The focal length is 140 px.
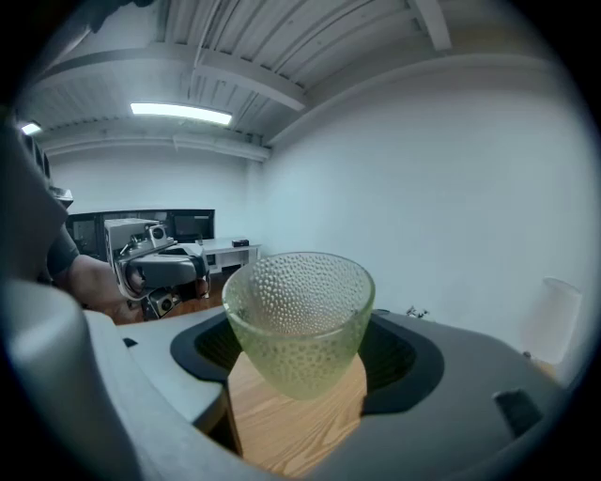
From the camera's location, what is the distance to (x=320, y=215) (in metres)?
1.535

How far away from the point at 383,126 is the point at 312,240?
1330 mm

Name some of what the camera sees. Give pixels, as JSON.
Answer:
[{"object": "cup", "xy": [299, 320]}]

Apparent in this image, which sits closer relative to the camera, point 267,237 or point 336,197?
point 336,197

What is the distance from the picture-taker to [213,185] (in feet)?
7.842

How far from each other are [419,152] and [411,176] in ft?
0.604

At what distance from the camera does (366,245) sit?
1.157 metres

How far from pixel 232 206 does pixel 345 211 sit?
2.287 m

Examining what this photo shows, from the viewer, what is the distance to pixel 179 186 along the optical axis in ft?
6.681

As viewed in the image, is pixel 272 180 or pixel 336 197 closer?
pixel 336 197

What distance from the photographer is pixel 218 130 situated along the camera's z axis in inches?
79.77

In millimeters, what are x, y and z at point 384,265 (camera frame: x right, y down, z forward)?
(684, 229, 1044)

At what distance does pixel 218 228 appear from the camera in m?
2.598

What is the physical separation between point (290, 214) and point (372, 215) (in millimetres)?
1123

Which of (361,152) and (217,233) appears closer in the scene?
(361,152)

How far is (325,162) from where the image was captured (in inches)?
55.40

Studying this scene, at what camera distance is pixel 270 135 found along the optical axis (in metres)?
2.047

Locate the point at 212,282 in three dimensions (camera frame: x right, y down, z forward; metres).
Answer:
(-1.558, 0.810, 2.259)
